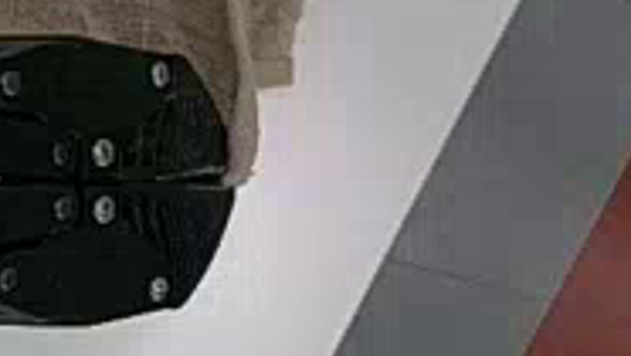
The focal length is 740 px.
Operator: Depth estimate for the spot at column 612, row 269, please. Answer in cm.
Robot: The camera is 225.5 centimeters from the spot at column 612, row 269.
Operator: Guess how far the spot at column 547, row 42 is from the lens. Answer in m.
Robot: Close to 1.679 meters.
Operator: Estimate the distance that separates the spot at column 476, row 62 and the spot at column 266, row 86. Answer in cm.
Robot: Close to 14.9 centimeters.
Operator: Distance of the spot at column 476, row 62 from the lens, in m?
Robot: 0.461 meters from the camera.
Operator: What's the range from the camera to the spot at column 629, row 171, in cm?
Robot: 208.5 centimeters or so.
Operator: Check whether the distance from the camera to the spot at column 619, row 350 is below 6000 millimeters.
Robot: Yep.
